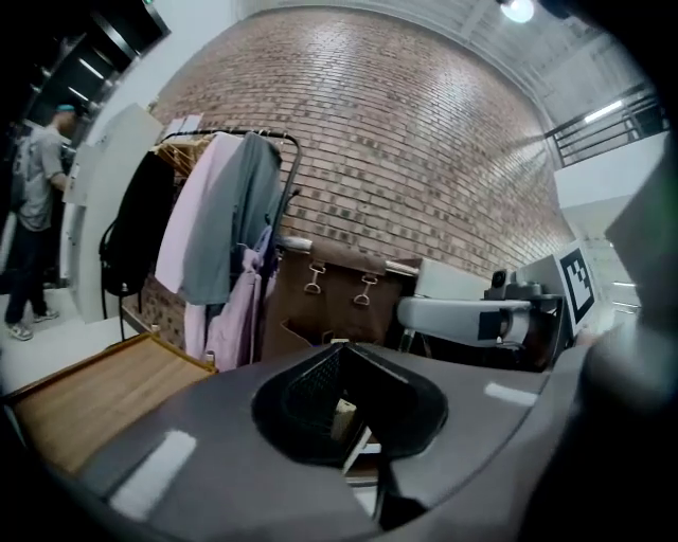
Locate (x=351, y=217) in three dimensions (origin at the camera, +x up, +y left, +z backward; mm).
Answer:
(264, -62, -826)

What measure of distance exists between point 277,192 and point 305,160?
0.291m

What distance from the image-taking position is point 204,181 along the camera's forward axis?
34.5cm

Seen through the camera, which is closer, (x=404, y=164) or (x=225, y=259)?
(x=225, y=259)

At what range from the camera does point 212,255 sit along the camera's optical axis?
13.49 inches

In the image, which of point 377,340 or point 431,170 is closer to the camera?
point 377,340

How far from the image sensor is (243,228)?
0.504 meters

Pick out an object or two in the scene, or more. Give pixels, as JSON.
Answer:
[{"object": "person", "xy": [32, 213]}]

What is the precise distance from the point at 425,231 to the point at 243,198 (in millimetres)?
906

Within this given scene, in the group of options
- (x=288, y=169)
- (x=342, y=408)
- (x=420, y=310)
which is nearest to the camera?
(x=420, y=310)

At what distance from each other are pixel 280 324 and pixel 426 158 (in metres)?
1.195

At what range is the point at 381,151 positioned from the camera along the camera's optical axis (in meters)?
0.822

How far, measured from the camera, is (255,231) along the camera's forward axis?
0.563 m

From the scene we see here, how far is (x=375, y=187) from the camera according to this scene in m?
0.828

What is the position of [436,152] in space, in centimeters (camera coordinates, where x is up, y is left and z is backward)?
(77.1, -65.7, -84.2)

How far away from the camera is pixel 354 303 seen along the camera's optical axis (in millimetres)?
331

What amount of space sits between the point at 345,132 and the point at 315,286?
0.989m

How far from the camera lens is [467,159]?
0.858m
